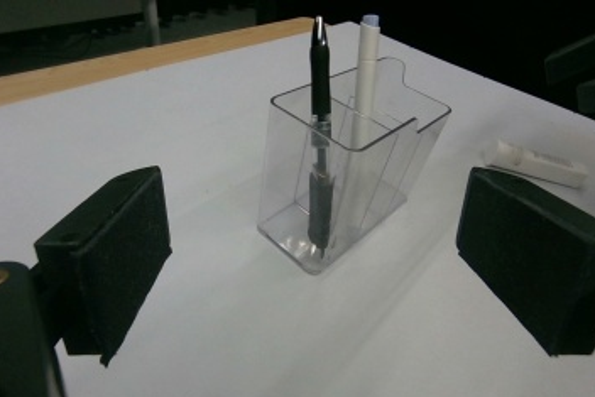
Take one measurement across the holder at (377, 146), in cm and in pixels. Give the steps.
Physical size ≈ 15.6 cm
Edges: (260, 231), (403, 83)
Size in the image = √((403 - 260)² + (231 - 83)²) = 206 px
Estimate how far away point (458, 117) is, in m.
0.436
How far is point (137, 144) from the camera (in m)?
0.324
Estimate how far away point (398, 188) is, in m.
0.267
